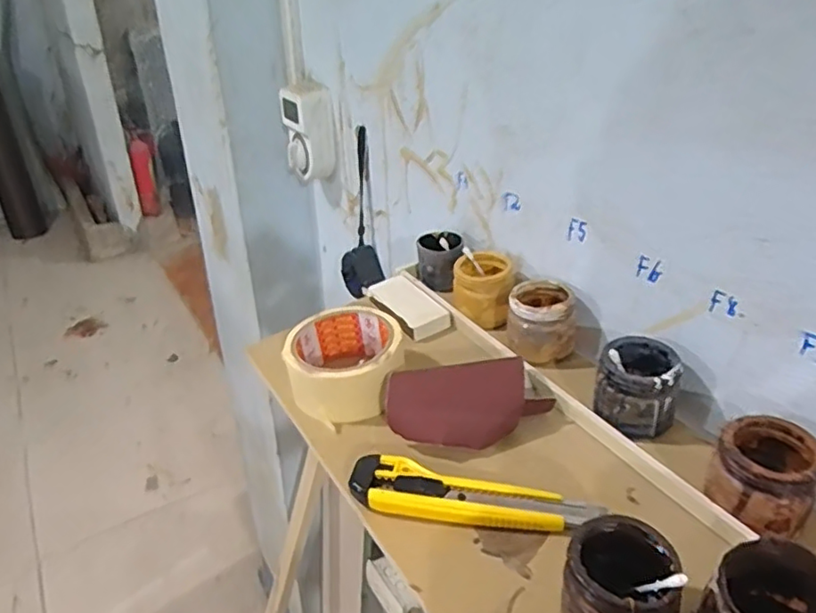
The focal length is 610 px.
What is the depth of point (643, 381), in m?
0.417
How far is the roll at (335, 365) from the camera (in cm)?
50.3
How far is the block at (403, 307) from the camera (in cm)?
59.5
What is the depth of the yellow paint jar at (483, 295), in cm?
57.3
